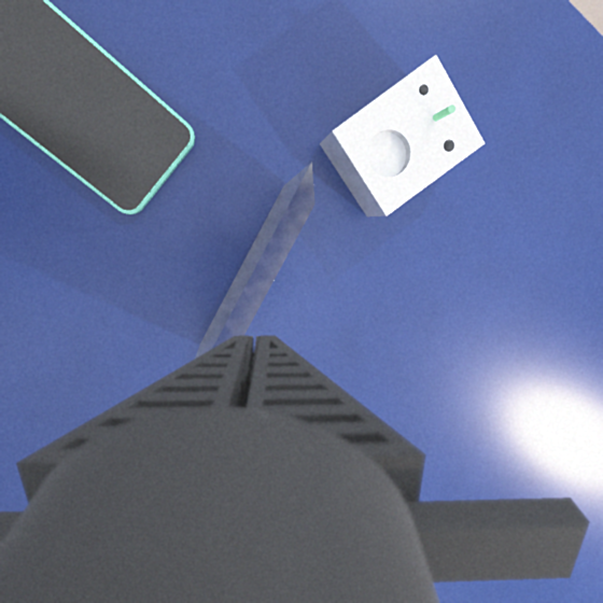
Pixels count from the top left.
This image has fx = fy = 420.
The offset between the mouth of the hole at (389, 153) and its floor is 0.3 inches.
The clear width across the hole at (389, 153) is 1.1 inches.
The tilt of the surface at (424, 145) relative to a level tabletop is 0°.
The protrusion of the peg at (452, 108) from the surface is 0.8 inches.
